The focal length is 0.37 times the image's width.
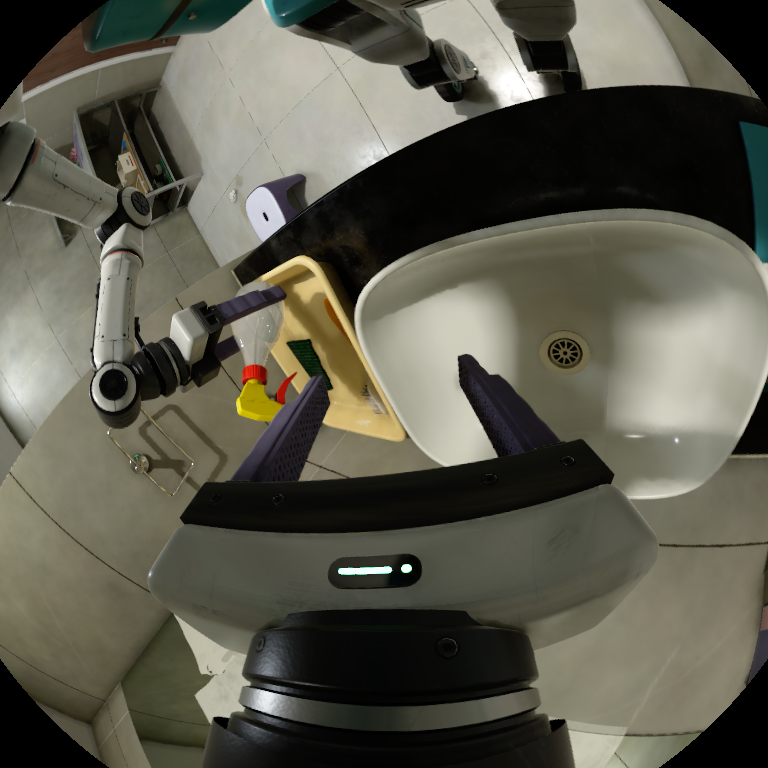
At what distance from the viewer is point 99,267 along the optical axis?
1.299m

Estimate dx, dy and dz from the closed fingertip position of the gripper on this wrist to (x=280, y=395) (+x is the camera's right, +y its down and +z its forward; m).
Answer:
(-0.145, 0.018, 0.158)

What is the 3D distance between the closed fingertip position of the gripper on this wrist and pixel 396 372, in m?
0.194

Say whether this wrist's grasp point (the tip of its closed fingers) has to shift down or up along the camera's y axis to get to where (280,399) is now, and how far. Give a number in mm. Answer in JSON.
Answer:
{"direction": "down", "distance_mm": 24}

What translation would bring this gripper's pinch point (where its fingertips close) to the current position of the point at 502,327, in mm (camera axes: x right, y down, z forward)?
(149, -71, 137)

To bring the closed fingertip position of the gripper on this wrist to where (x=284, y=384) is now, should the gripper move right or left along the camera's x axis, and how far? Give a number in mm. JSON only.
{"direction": "left", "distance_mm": 144}

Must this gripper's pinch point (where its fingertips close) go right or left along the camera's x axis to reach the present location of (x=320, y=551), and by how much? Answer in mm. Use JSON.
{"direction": "left", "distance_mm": 20}

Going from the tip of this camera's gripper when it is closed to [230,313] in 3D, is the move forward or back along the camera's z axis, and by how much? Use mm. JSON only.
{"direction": "forward", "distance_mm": 97}

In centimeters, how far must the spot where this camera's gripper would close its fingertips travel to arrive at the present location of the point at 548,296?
22.1

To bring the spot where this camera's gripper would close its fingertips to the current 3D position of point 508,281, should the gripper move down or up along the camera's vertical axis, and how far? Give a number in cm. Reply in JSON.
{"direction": "up", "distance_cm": 11.7}

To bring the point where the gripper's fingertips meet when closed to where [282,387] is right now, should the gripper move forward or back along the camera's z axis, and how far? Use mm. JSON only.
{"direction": "forward", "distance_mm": 166}

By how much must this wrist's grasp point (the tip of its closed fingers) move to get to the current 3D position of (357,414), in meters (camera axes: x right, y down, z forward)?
(-0.073, 0.080, 0.503)

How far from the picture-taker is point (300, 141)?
1.011 metres

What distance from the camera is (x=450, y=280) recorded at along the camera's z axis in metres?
0.327

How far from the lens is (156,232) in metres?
1.636

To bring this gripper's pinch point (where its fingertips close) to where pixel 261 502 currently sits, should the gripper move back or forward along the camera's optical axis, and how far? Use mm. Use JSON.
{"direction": "back", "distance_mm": 136}

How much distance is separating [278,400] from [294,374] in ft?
0.172

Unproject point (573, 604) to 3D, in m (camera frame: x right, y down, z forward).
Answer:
(0.036, 0.041, 0.034)
